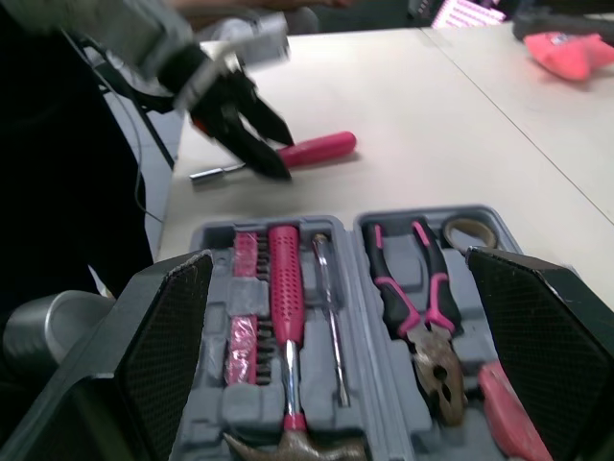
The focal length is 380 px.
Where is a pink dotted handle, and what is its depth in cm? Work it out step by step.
Location: (286, 280)
Edges: (271, 286), (301, 285)
Span in the image = √((301 - 271)² + (286 - 285)²) = 30 px
Physical span ≈ 2.2 cm
Distance = focal length × physical span / span in the image = 380 × 2.2 / 30 = 27.9 cm
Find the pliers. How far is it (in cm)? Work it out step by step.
Location: (429, 336)
Edges: (391, 331), (459, 311)
Span in the image = √((459 - 391)² + (331 - 311)²) = 71 px
Physical span ≈ 4.7 cm
Distance = focal length × physical span / span in the image = 380 × 4.7 / 71 = 25.2 cm
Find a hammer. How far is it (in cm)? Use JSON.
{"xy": [297, 447], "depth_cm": 19.5}
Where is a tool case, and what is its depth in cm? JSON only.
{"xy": [387, 413], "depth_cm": 19.9}
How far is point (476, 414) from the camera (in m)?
0.206
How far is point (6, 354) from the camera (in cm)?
31.1
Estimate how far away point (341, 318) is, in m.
0.245
